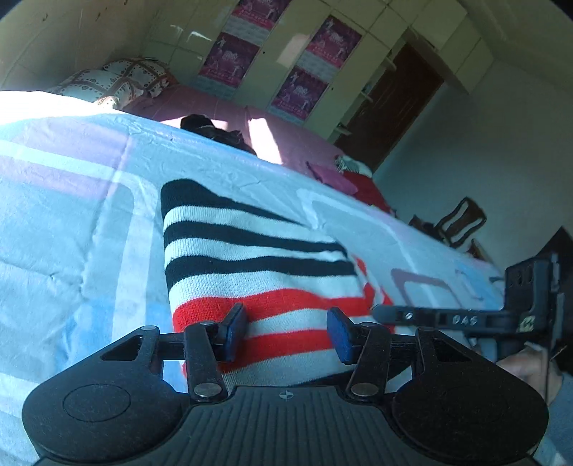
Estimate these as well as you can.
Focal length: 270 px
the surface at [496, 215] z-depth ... 217.1cm
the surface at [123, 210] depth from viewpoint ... 21.2cm
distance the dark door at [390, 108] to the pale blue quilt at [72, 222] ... 375.8cm
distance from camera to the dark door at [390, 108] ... 305.0cm
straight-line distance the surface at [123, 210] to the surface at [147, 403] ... 21.2cm
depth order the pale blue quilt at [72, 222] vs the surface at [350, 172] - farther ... the surface at [350, 172]
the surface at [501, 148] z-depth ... 213.9cm
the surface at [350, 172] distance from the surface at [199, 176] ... 143.9cm
